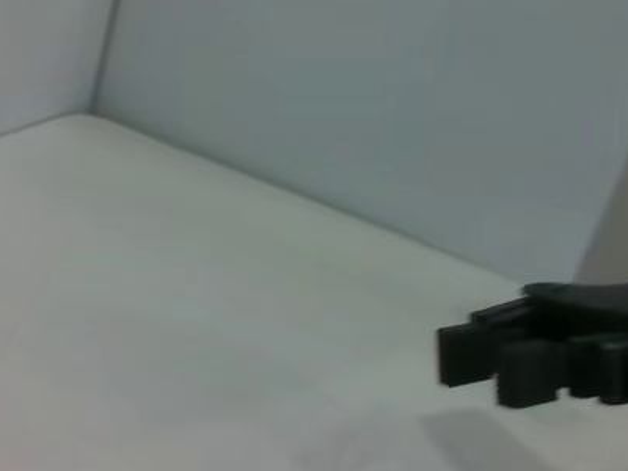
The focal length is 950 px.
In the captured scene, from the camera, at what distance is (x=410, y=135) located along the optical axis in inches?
26.92

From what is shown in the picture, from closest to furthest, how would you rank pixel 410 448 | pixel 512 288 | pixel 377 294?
pixel 410 448
pixel 377 294
pixel 512 288

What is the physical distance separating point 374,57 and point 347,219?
0.387 feet

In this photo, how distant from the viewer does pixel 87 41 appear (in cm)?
67.6

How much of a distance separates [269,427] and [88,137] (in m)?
0.329

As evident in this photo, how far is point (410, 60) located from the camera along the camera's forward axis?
66.7 cm

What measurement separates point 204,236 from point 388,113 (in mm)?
178

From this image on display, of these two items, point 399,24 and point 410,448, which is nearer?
point 410,448

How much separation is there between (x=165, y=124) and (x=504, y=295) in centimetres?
27.6

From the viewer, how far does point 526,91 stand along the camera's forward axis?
663 millimetres

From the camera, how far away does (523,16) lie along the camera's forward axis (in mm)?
647

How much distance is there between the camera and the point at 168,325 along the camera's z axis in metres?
0.467

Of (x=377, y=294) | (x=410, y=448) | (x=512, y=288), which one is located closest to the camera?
(x=410, y=448)

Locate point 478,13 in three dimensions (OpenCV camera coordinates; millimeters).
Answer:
(110, -150, 651)

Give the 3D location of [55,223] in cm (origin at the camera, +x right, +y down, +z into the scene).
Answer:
(-14.4, -0.7, 52.6)

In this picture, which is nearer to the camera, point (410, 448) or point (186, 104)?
point (410, 448)

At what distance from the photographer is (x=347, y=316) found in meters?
0.547

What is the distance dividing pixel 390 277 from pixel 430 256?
71mm

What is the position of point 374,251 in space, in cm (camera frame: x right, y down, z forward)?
(4.1, 1.1, 65.9)

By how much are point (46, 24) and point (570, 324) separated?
43.2cm

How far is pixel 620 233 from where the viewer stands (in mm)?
686

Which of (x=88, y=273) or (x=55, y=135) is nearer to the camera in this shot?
(x=88, y=273)

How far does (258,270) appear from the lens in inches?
22.16
